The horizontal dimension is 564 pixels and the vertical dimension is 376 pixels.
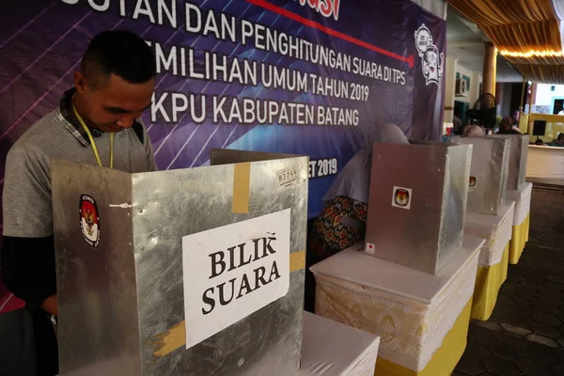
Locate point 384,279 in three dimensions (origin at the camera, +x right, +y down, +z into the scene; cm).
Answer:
(34, 30, 128)

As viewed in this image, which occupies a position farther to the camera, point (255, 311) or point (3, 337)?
point (3, 337)

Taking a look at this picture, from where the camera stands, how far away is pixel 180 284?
49cm

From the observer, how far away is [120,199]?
1.44ft

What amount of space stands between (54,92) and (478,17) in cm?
503

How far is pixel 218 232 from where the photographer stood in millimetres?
526

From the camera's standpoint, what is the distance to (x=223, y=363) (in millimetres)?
579

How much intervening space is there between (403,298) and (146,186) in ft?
3.25

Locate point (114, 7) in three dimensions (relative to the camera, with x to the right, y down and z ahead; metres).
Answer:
(-0.54, -0.58, 1.25)

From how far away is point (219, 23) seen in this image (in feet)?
5.23

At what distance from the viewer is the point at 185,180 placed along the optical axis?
475mm

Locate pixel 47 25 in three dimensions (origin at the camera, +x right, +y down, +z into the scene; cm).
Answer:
(-67, -46, 111)

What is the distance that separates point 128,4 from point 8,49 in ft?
1.33

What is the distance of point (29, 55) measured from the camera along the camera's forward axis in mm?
1089

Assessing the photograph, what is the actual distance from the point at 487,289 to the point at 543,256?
174cm

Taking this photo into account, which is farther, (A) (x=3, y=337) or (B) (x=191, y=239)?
(A) (x=3, y=337)

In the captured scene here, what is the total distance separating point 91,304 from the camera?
538mm

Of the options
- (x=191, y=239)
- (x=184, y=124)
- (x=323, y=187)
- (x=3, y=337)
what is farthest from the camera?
(x=323, y=187)

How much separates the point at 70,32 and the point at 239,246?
3.26 ft

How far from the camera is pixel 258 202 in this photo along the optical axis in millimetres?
581

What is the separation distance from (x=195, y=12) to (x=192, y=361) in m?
1.35

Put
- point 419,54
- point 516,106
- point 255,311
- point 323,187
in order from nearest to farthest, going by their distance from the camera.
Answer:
point 255,311 → point 323,187 → point 419,54 → point 516,106

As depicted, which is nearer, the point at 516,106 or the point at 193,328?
the point at 193,328
